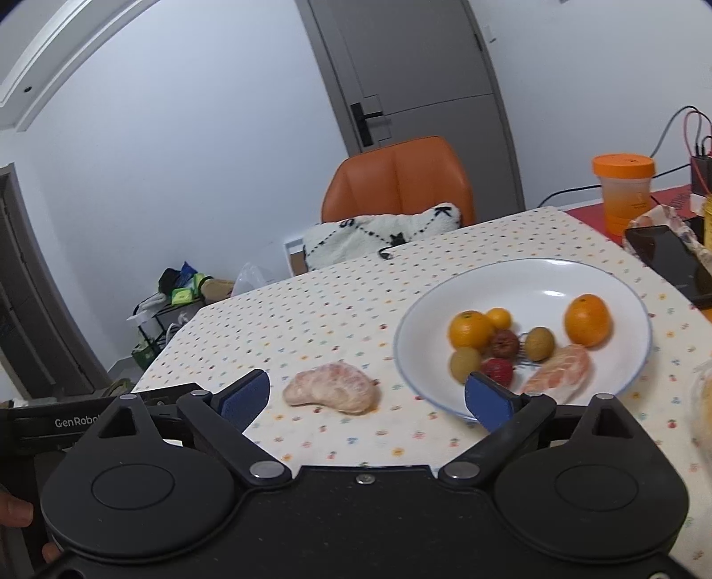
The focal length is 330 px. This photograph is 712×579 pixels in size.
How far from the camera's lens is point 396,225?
903 mm

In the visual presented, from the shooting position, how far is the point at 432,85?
1443mm

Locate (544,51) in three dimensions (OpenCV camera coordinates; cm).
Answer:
(69.0, -93.5, 88.4)

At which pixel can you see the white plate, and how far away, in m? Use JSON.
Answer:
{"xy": [556, 274], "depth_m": 0.284}

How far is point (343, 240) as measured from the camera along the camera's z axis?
925 millimetres

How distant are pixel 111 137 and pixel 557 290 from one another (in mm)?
2406

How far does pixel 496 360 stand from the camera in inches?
8.78

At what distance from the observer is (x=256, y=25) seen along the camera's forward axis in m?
1.279

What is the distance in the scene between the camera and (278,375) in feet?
1.115

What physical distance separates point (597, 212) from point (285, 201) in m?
1.565

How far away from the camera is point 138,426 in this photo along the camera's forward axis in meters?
0.062

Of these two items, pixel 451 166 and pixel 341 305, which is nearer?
pixel 341 305

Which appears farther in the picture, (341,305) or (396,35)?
(396,35)

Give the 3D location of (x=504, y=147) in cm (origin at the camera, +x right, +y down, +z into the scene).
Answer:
(75.4, -80.2, 157.5)

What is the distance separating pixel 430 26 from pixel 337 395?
183.2 centimetres

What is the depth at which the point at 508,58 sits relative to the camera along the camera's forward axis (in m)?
1.171

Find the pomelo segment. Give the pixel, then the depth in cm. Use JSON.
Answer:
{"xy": [332, 394], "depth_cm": 27.0}

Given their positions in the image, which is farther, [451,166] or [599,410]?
[451,166]

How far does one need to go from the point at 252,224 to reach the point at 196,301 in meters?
0.557
